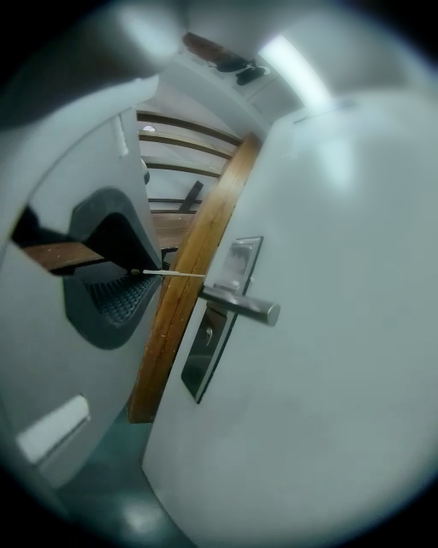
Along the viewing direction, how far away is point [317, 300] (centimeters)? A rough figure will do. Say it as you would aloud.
seventeen centimetres
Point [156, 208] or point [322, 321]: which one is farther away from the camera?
point [156, 208]
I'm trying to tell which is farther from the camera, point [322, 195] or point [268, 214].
point [268, 214]
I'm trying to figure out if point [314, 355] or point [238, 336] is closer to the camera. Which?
point [314, 355]
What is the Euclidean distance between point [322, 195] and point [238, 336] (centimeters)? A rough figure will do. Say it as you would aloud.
thirty-five centimetres
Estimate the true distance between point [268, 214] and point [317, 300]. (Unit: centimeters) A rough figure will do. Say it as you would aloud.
twenty-five centimetres
